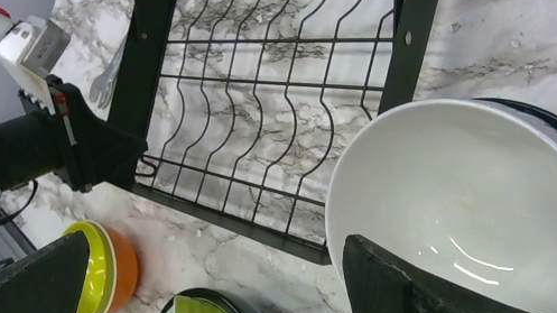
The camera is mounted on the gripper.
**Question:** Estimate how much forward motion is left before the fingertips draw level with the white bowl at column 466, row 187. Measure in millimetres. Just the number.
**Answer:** 63

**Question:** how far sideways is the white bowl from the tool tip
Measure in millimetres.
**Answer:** right 128

